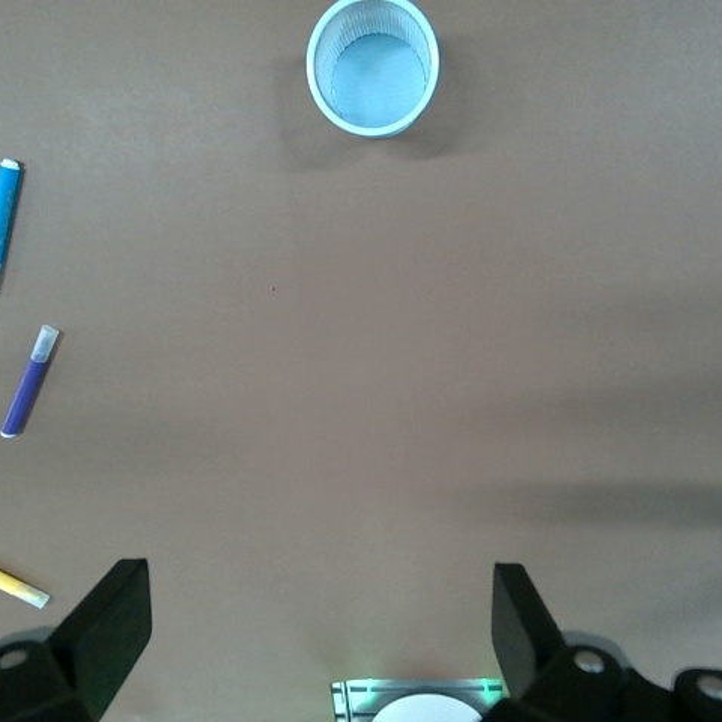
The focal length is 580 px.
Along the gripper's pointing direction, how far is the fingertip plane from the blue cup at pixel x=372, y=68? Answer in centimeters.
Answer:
34.7
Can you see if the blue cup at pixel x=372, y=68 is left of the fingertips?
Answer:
Nope.
